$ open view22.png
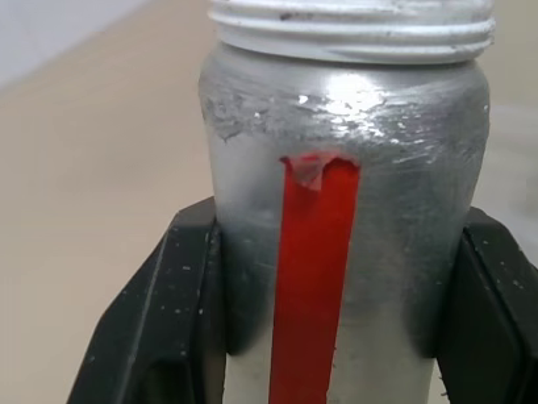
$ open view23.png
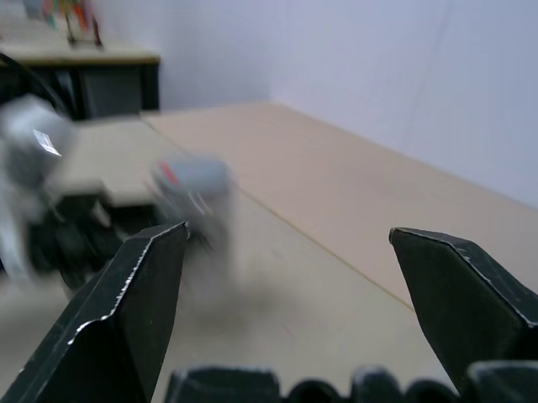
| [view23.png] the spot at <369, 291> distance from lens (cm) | 35.0 |
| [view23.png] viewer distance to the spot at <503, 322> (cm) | 6.1 |
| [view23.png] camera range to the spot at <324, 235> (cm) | 42.6 |
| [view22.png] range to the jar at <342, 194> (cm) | 6.5 |
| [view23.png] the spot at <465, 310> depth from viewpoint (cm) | 7.0 |
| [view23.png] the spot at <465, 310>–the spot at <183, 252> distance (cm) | 7.3 |
